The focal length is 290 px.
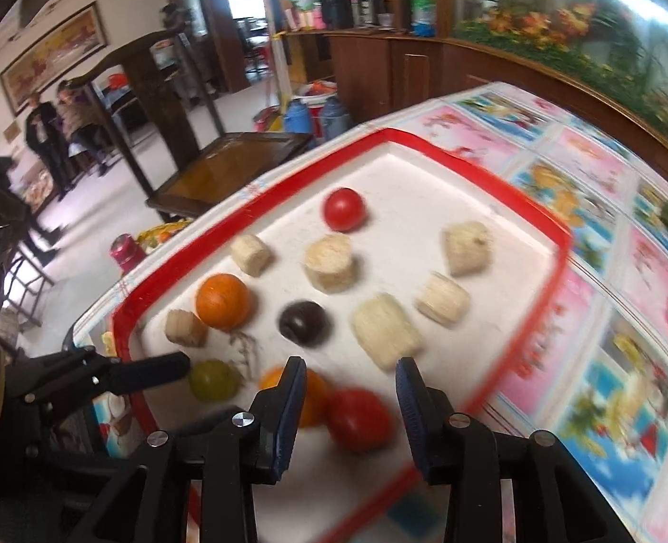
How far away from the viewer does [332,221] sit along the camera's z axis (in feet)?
0.674

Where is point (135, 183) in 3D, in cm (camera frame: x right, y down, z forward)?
(-161.5, -73.5, 191.3)

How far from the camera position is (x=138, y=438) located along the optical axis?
14.0 cm

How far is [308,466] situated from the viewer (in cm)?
12.6

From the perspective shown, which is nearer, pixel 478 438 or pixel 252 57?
pixel 478 438

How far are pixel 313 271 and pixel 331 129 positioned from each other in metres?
1.473

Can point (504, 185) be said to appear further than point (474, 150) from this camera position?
No

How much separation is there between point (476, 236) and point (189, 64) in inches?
41.04

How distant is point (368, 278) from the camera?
0.625ft

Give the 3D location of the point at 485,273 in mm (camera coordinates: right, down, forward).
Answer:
(104, 0, 182)

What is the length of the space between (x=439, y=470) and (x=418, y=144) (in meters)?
0.250

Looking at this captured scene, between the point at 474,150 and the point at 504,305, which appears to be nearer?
the point at 504,305

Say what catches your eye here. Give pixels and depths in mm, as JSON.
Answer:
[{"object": "plum", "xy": [304, 322], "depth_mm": 153}]

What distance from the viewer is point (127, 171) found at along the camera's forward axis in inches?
83.66

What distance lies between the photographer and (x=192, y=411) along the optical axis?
0.488ft

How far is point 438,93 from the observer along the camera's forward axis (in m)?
1.145

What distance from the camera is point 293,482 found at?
121mm

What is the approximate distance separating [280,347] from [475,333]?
118 mm
